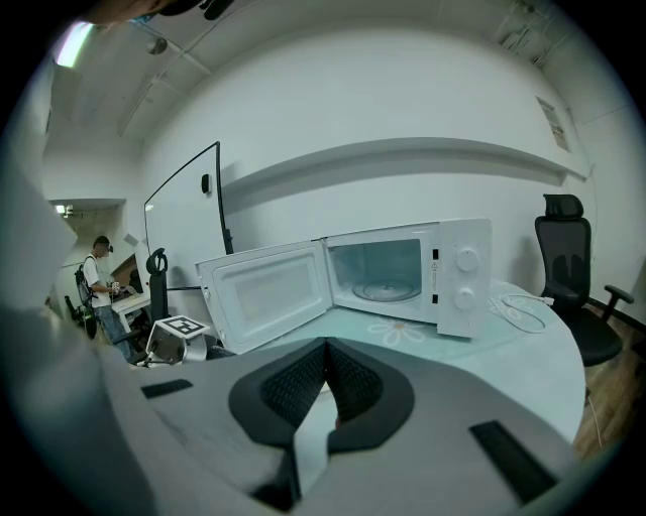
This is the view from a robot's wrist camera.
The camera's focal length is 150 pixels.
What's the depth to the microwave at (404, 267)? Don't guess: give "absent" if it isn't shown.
56.9cm
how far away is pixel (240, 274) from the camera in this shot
33.8cm
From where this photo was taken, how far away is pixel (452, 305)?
24.6cm
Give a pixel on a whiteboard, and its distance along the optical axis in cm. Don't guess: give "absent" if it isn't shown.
(187, 223), 82.8cm
